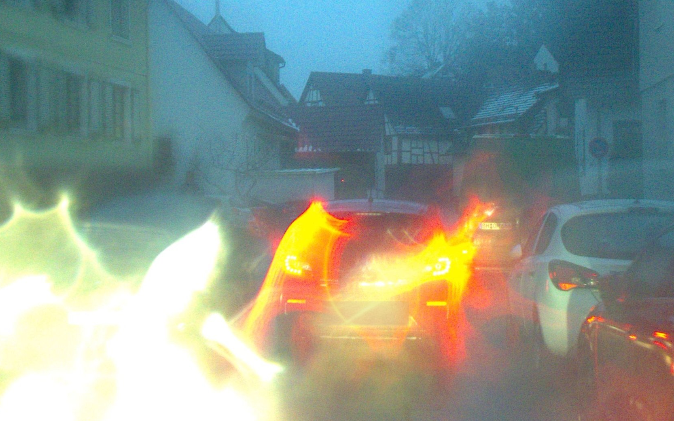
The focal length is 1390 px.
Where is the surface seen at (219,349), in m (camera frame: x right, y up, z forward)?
(-1.14, -1.34, 13.49)

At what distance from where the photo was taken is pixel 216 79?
5621cm

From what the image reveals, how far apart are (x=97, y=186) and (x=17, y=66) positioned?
5.19 metres

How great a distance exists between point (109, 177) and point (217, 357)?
2275 cm

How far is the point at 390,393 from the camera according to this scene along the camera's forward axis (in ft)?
37.7

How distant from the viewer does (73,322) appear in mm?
13110

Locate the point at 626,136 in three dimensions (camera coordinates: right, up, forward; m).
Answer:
(7.99, 2.01, 38.16)

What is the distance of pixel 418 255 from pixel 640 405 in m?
4.88

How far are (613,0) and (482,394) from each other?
3794cm

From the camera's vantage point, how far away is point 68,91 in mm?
32828

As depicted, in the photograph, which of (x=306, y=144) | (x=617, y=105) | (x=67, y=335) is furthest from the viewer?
(x=306, y=144)

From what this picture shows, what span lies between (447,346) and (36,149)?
69.8 ft

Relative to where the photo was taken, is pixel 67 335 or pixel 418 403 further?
pixel 67 335

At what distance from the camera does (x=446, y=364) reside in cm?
1159

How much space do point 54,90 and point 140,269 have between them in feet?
64.6

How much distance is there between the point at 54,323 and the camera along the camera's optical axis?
1318cm

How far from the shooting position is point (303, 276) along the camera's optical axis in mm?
11756

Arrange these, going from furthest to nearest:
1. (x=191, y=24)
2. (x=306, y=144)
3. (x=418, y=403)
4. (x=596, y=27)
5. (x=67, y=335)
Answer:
(x=306, y=144)
(x=191, y=24)
(x=596, y=27)
(x=67, y=335)
(x=418, y=403)

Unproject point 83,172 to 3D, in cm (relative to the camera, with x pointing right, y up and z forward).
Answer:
(-614, 91, 3360)

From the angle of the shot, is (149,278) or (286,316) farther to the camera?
(149,278)

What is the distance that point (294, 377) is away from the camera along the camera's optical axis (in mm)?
11702

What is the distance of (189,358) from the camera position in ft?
43.1

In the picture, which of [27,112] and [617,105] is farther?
[617,105]
